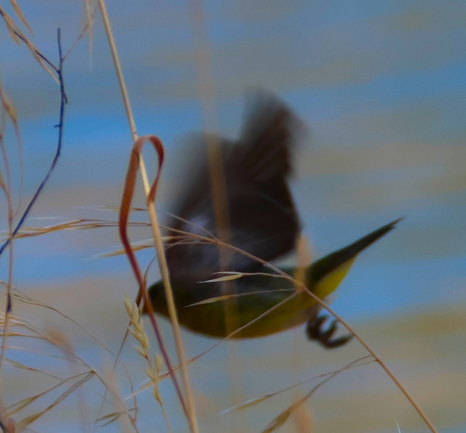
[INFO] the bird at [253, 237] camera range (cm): 29.8
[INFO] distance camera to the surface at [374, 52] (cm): 29.0
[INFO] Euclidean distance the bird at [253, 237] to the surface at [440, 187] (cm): 8.8
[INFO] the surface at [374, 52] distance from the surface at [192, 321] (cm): 14.6
